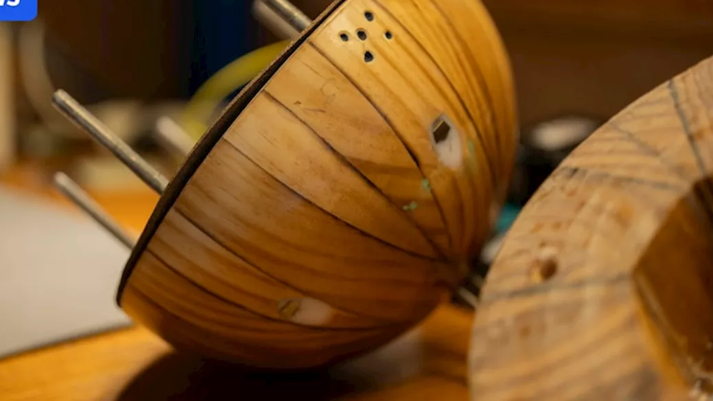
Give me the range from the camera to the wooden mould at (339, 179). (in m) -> About 0.500 m from the camera.
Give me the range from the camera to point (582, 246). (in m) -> About 0.438 m from the camera.
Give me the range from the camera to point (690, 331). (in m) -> About 0.444 m from the camera.
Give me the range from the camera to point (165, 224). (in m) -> About 0.500 m from the camera.
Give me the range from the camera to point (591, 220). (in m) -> About 0.444 m from the camera.
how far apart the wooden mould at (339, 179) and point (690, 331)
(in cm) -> Straight line: 14.7 cm.
